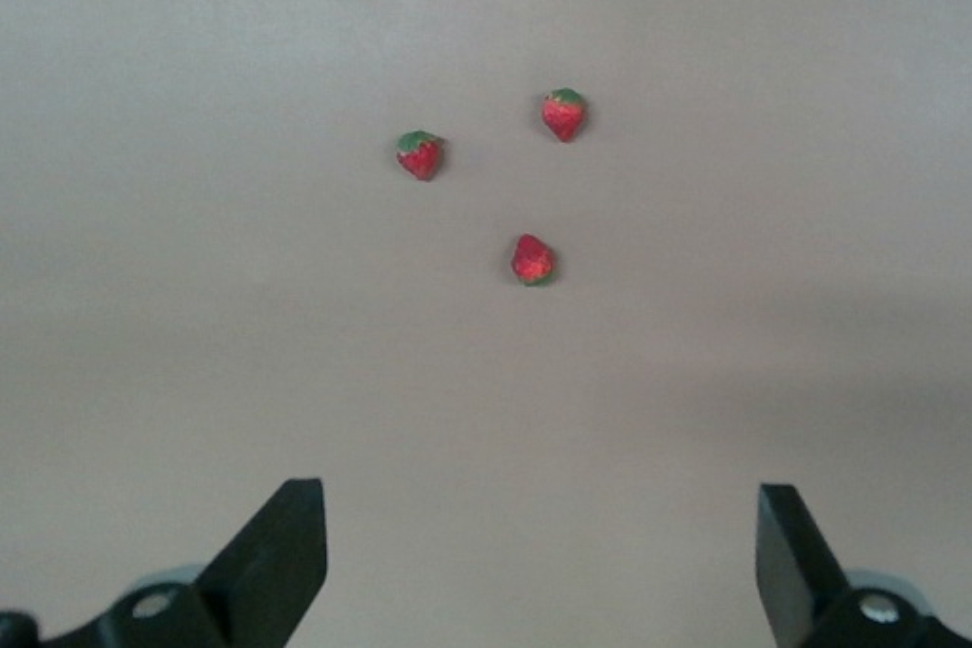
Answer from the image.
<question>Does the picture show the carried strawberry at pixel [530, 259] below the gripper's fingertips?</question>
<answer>no</answer>
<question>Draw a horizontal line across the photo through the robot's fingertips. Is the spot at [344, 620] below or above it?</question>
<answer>below</answer>
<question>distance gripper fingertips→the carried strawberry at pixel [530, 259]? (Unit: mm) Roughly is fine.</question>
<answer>400</answer>
